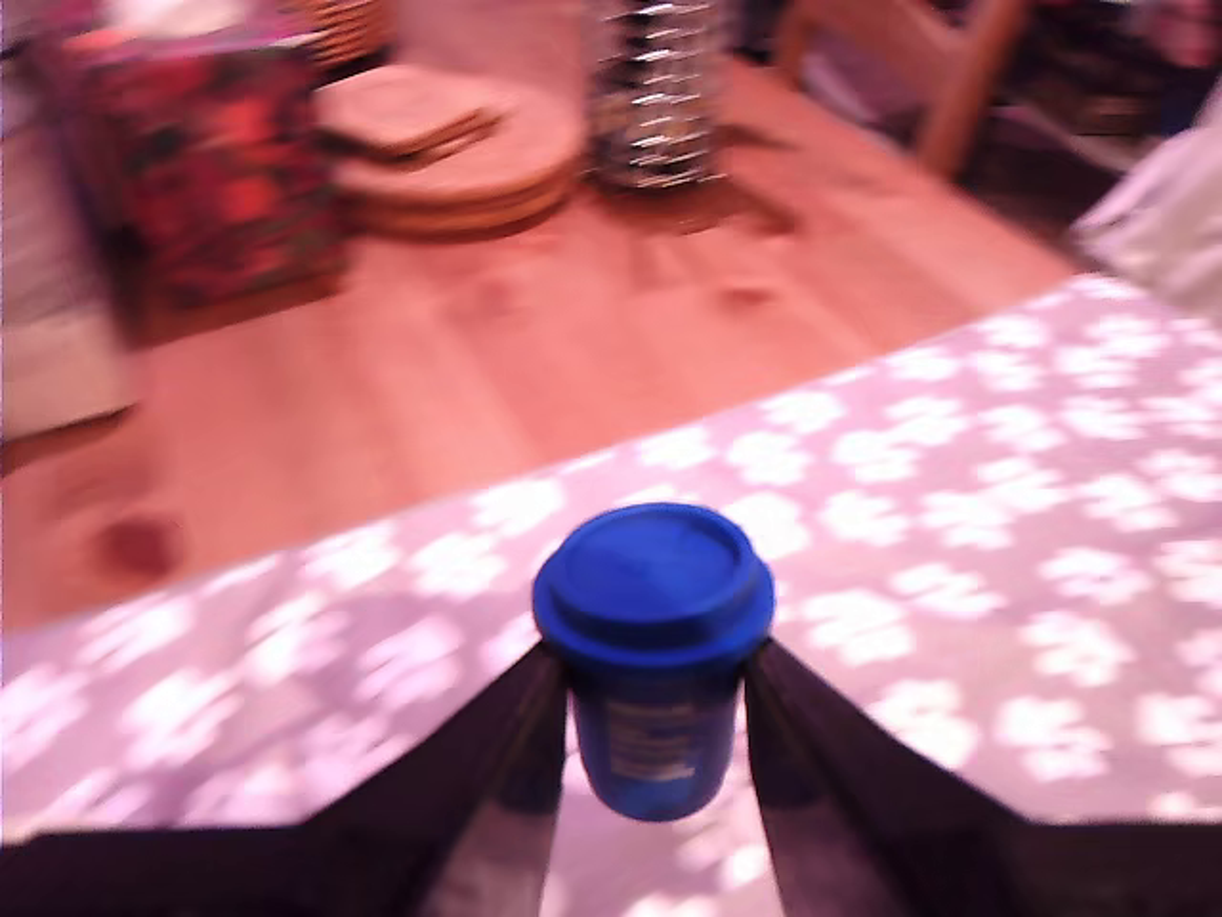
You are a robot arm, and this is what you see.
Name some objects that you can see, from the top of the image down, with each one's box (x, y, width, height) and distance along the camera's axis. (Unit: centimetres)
- wooden chair: [777, 0, 252, 180], 74.0 cm
- metal grater: [586, 0, 134, 189], 51.5 cm
- red patterned box: [38, 0, 306, 304], 39.7 cm
- floral tablecloth: [0, 277, 1222, 640], 34.7 cm

